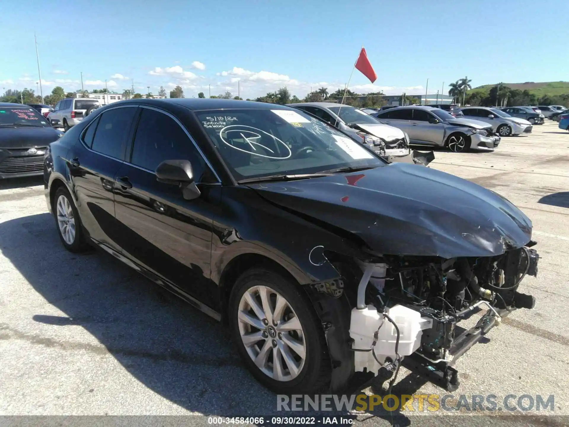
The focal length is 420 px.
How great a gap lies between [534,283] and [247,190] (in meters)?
3.09

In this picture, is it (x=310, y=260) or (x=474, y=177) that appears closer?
(x=310, y=260)

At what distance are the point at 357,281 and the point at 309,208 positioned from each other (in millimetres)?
490

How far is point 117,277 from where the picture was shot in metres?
4.23

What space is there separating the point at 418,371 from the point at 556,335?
1.71 m

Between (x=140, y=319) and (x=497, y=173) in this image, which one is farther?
(x=497, y=173)

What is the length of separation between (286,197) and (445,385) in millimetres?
1269

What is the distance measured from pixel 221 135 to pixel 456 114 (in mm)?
23816

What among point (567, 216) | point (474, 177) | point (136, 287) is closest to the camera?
point (136, 287)

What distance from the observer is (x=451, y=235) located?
7.16 feet

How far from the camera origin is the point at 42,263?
461cm

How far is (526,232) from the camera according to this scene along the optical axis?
2605 millimetres

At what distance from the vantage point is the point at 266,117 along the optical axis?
11.6 feet

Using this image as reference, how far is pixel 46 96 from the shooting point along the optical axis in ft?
254

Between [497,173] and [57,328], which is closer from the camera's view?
[57,328]

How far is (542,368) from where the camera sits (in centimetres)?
278

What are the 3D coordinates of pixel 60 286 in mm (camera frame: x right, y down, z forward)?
(-2142, 696, 4047)

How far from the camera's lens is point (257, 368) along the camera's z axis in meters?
2.58

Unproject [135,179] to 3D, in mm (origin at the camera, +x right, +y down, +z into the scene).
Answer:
(-1189, -268, 3371)

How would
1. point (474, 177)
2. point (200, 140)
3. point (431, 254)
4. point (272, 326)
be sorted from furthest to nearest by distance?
point (474, 177) > point (200, 140) > point (272, 326) > point (431, 254)

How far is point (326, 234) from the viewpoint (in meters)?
2.19

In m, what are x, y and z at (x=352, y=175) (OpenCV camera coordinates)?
(0.49, -0.27, 3.02)

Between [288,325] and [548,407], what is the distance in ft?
5.19
